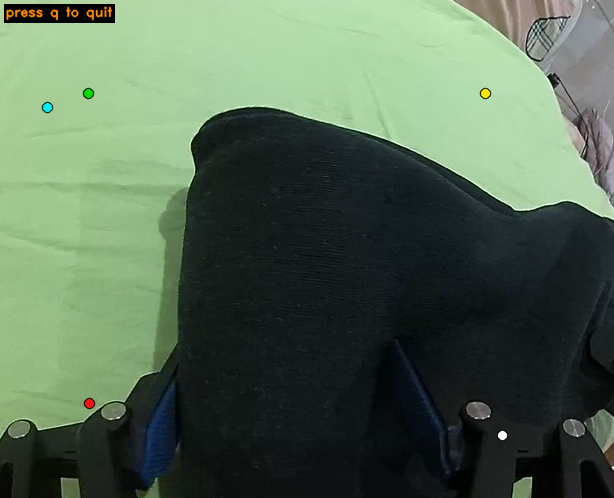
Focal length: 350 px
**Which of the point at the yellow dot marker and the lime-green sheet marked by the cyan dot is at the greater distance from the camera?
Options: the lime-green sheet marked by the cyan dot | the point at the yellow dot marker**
the point at the yellow dot marker

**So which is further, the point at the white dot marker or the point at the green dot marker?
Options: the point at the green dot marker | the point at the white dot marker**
the point at the green dot marker

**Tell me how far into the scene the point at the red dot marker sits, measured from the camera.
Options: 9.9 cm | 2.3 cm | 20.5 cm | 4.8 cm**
9.9 cm

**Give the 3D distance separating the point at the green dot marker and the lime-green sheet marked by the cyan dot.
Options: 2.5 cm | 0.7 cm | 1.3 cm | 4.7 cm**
2.5 cm

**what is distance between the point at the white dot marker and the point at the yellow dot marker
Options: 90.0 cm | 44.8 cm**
44.8 cm

